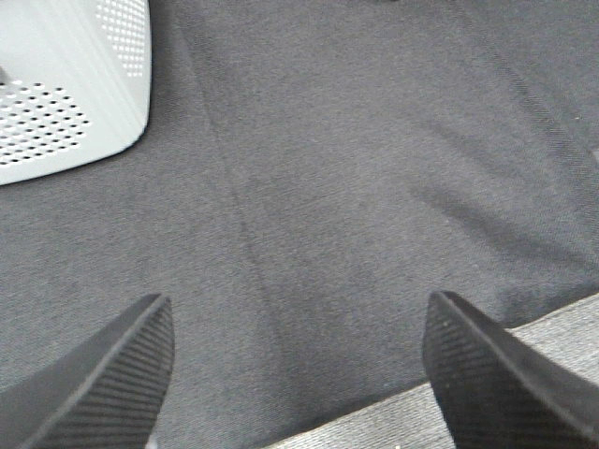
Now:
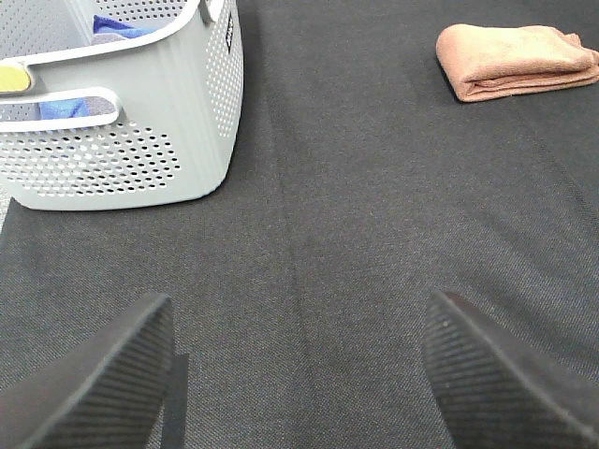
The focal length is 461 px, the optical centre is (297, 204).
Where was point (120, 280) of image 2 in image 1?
[51, 257]
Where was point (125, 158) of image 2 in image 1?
[20, 122]
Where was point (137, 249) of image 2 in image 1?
[63, 220]
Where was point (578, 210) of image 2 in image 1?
[523, 102]
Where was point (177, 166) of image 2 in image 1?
[85, 121]
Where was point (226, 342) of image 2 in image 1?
[181, 304]
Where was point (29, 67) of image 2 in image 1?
out of view
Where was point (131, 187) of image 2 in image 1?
[38, 153]
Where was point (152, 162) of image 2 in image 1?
[54, 121]
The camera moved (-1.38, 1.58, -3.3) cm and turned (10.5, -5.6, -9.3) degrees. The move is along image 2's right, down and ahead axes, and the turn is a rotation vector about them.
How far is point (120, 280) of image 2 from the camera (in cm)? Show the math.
In image 1: (51, 257)
Lens distortion: small
Without the rotation = (51, 257) rotated by (-10.5, 5.6, 9.3) degrees = (88, 303)
Disparity in x = 88 - 120 = -32 px
Pixels from centre = 88 - 297 = -209 px
Depth = (focal length * move right - pixels from centre * move ahead) / disparity = (461 * (-1.38) - (-209) * (-3.3)) / (-32) = (-636.18 - 689.7) / (-32) = -1325.88 / (-32) = 41.4 cm
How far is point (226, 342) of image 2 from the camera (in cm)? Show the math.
In image 1: (181, 304)
Lens distortion: small
Without the rotation = (181, 304) rotated by (-10.5, 5.6, 9.3) degrees = (201, 376)
Disparity in y = 376 - 342 = 34 px
Pixels from centre = 376 - 204 = 172 px
Depth = (focal length * move down - pixels from centre * move ahead) / disparity = (461 * 1.58 - 172 * (-3.3)) / 34 = (728.38 - (-567.6)) / 34 = 1295.98 / 34 = 38.1 cm
